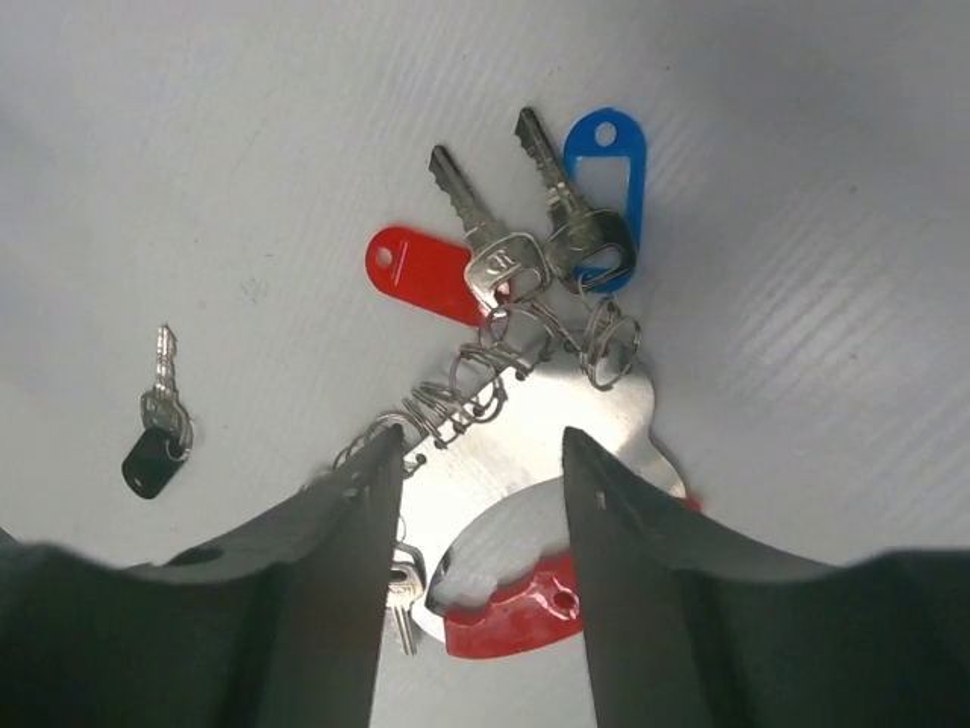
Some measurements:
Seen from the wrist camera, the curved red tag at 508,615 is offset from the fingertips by 0.009 meters to the right.
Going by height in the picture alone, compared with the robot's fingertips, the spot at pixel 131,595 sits lower.
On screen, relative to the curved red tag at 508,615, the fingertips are higher.
